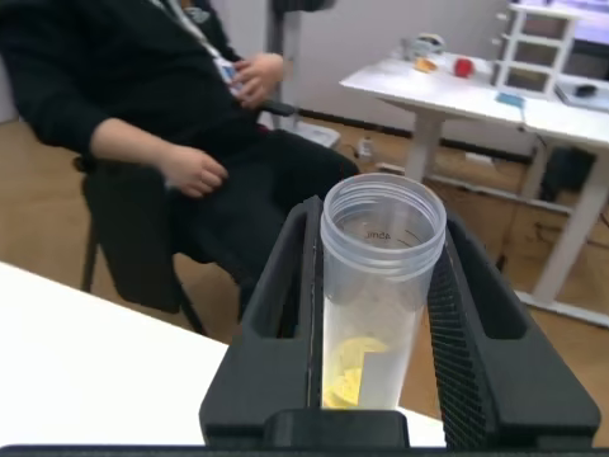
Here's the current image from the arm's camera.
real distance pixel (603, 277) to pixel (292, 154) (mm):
1556
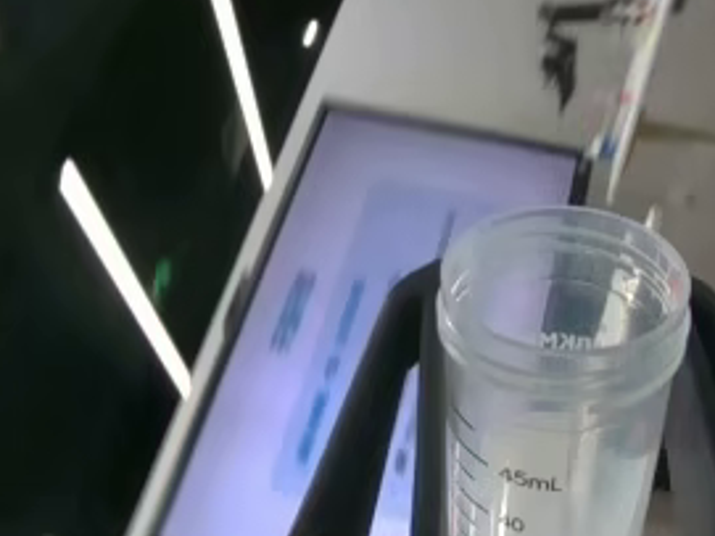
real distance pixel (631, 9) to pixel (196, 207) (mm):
3028
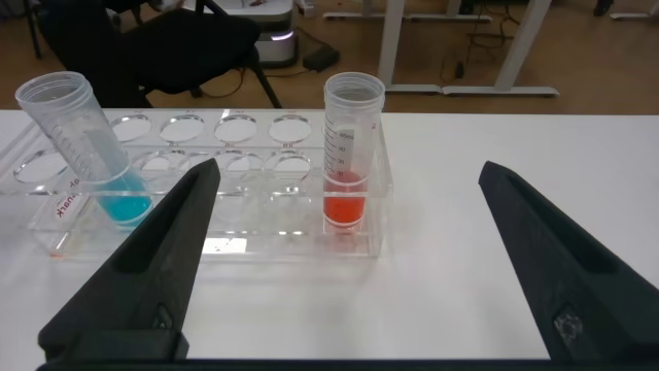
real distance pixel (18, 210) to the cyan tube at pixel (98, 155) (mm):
144
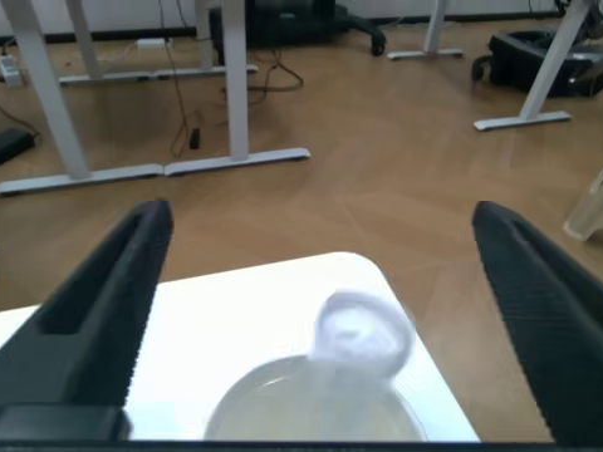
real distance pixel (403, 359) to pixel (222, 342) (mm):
135
